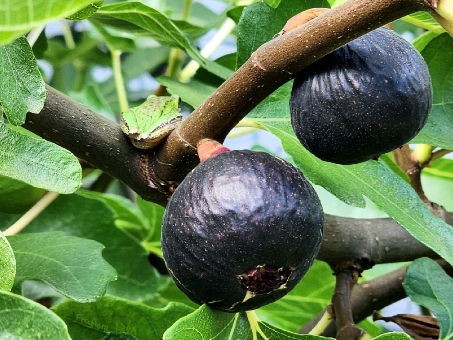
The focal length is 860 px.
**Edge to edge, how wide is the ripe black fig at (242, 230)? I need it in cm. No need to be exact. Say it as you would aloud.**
Five centimetres

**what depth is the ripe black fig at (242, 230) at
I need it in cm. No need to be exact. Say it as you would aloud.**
Twenty-four centimetres

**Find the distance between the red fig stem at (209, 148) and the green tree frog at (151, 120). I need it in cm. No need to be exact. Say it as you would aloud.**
Four centimetres

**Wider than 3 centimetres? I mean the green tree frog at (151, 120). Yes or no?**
No

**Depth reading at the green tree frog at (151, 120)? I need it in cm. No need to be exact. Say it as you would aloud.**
Thirty centimetres

